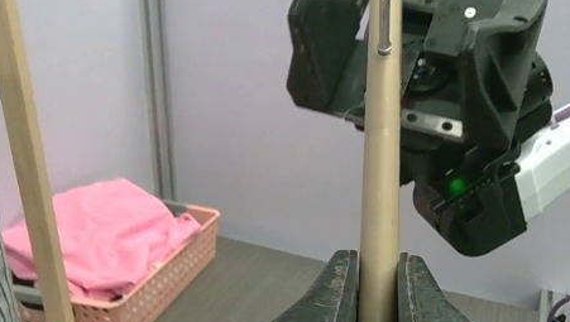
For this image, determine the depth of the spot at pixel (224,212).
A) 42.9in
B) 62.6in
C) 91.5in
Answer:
A
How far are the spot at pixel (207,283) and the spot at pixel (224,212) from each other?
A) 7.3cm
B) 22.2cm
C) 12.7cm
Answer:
B
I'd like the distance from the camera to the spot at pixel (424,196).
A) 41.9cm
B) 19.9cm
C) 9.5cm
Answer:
A
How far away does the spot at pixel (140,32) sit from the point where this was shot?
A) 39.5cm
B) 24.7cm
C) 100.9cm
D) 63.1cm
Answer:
C
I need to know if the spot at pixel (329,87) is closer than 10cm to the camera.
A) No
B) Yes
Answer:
A
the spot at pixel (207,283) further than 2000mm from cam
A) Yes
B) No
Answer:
B
